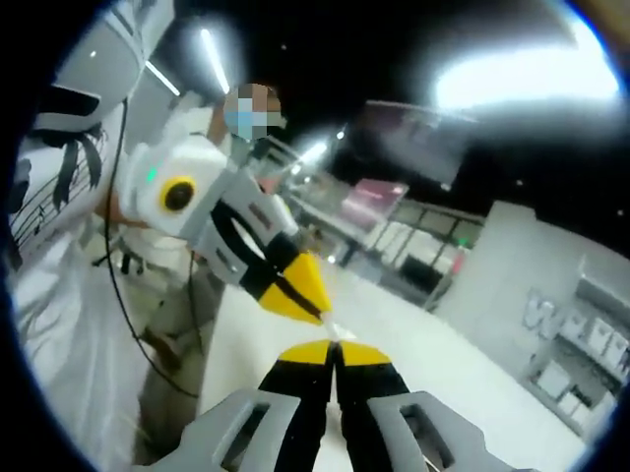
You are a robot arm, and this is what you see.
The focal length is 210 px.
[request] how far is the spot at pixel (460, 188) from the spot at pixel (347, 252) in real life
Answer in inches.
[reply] 130.5 in
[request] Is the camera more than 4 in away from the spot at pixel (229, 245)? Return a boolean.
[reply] True
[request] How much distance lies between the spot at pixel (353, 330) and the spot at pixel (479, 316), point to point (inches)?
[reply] 103.2 in
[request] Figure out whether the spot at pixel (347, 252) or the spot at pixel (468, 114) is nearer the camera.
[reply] The spot at pixel (347, 252)
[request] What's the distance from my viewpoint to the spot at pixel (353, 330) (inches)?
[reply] 12.0 in
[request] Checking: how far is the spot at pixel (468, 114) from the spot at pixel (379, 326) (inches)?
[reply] 98.1 in
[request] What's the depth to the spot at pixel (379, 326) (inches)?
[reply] 15.5 in
